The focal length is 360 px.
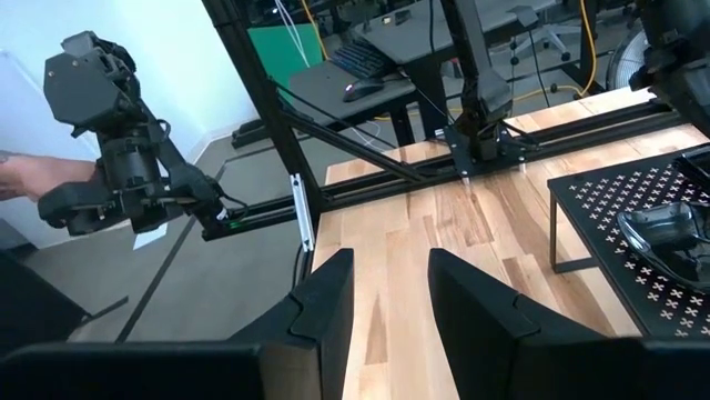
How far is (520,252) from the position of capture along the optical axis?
0.53 metres

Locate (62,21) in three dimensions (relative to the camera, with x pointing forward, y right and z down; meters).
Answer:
(2.436, -2.052, -1.219)

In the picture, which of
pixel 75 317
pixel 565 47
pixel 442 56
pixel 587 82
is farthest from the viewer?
pixel 565 47

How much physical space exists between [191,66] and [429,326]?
3.51m

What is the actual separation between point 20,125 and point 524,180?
315.6cm

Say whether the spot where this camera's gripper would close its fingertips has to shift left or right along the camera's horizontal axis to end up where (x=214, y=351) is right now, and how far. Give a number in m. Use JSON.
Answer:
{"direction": "left", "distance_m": 0.025}

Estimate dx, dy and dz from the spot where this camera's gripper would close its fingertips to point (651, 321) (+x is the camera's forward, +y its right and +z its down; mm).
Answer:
(154, 204, 71)

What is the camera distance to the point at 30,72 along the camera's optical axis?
224.2cm

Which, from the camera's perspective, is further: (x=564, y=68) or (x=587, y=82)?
(x=564, y=68)

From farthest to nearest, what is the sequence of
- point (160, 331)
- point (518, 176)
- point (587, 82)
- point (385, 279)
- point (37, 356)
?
point (587, 82), point (160, 331), point (518, 176), point (385, 279), point (37, 356)

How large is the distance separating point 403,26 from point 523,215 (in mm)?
913

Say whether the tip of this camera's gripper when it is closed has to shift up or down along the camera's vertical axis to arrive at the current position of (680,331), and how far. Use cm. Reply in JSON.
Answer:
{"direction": "down", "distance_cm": 7.5}

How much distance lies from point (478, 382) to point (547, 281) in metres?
0.47

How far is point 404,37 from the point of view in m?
1.13

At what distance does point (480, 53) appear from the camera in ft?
1.95

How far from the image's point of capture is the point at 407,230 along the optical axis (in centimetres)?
64.8

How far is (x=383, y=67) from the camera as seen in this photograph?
1112 millimetres

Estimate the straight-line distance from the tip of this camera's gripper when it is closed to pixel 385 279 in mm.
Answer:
477

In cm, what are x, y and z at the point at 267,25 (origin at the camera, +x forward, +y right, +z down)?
(317.4, -83.6, -155.2)

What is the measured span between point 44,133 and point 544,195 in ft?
10.26

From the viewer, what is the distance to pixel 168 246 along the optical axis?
8.154 feet

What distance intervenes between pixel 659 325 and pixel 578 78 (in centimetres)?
286.3

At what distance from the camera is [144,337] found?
6.021 ft

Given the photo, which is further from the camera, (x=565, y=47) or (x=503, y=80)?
(x=565, y=47)

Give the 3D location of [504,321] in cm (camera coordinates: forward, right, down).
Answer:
(6.3, 2.5, 2.1)

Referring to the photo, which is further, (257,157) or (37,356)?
(257,157)

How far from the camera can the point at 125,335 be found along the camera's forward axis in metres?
1.90
